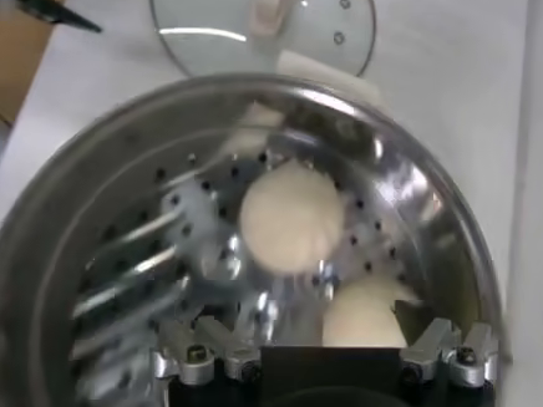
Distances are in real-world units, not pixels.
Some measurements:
How far is the spot at 189,281 located from the spot at 424,213? Answer in a sentence.
Between the spot at 189,281 and the spot at 424,213, the distance is 168 mm.

Depth ordering question: the spot at 424,213 in front of the spot at 533,385 relative to the camera? Reply YES or NO.
YES

Which object has the greater depth, the spot at 189,281 or the spot at 6,198? Answer in a sentence.
Of the two, the spot at 189,281 and the spot at 6,198, the farther is the spot at 6,198.

Looking at this photo, what's the depth of the spot at 115,145? Answer in a sentence.
The distance from the camera to the spot at 115,145 is 246 mm.

In this picture, how far from the camera is the spot at 120,340? Answer in a sentence.
The spot at 120,340 has a depth from the camera of 268 mm.

What's the camera's distance to the spot at 366,74? Answer in a sentence.
Looking through the camera, the spot at 366,74 is about 516 mm away.

